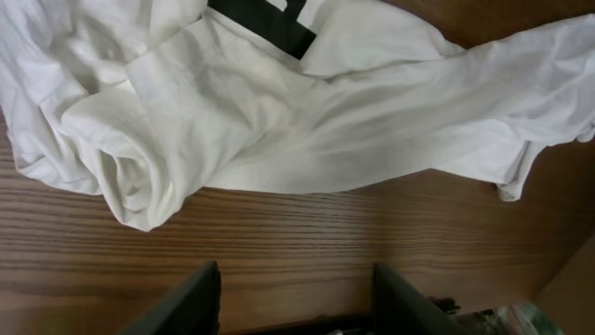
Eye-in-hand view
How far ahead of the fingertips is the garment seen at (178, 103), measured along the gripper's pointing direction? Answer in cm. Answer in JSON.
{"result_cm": 8.9}
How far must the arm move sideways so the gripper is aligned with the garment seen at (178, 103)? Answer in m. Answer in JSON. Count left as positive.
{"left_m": 0.063}
